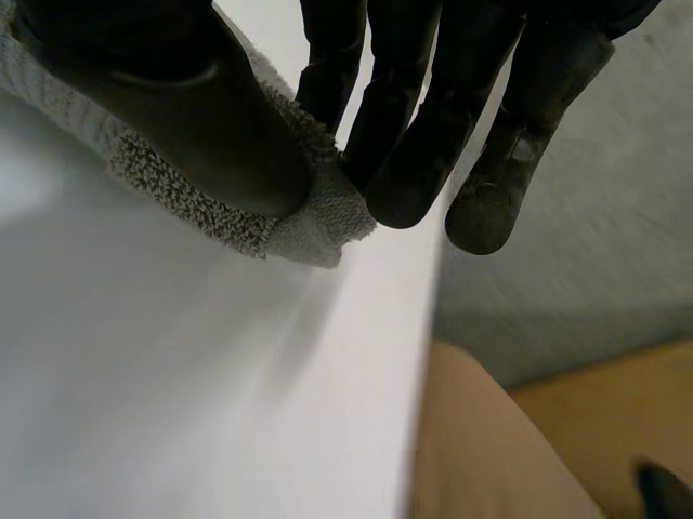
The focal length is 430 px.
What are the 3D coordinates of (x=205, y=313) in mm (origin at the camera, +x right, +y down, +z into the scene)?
(-60, 25, 186)

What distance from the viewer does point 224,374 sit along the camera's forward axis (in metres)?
0.186

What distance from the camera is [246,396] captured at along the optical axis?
0.630 feet

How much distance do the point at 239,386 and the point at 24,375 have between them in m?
0.083

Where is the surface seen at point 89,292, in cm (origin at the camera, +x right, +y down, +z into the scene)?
(-9.0, 1.3, 15.0)

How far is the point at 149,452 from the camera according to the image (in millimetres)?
154

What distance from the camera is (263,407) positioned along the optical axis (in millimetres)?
198

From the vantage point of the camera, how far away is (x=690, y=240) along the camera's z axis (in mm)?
672

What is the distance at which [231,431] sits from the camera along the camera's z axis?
0.181 m

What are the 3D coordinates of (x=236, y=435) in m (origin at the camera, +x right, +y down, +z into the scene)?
(-0.046, 0.077, 0.183)

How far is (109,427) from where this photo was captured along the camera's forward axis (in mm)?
145

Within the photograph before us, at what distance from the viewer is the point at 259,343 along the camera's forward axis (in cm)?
20.7

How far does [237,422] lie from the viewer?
18.5 centimetres
